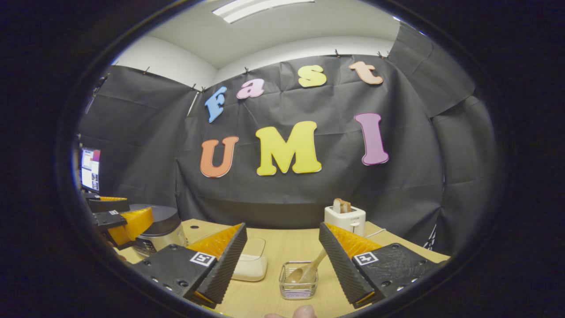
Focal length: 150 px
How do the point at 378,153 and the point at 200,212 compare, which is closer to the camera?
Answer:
the point at 378,153
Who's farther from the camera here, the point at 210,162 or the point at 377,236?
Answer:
the point at 210,162
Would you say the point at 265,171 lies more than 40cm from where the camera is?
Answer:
yes
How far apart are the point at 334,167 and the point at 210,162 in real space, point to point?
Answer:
around 77.3cm
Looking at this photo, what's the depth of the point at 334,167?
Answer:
around 65.5cm
